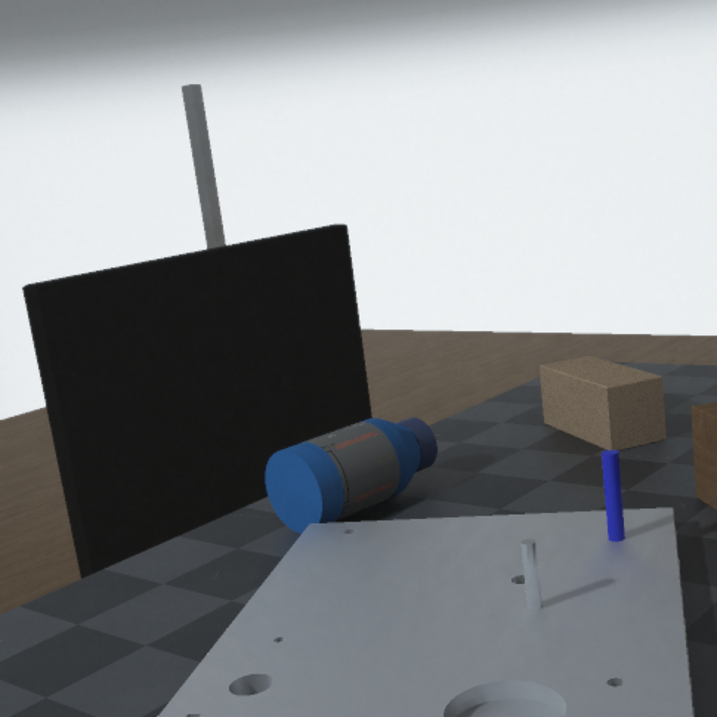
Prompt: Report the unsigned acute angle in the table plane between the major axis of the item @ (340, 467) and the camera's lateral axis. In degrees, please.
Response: Roughly 43 deg.

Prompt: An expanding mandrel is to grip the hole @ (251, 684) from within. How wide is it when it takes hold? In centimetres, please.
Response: Roughly 1.6 centimeters.

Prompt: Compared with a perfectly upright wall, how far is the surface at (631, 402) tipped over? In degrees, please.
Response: Roughly 0 deg.

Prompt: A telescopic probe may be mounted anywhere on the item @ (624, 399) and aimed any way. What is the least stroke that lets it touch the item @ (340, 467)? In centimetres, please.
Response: Roughly 10.2 centimeters.

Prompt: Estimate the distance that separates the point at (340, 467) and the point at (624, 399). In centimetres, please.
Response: Roughly 18.0 centimeters.

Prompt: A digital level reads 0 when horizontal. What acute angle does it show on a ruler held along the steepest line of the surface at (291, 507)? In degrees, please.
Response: Roughly 90 deg.

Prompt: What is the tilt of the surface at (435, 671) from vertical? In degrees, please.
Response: Roughly 90 deg.

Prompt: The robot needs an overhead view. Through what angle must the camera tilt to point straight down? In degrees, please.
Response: Roughly 79 deg.

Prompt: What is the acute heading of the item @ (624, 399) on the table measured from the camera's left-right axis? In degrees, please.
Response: Roughly 72 deg.

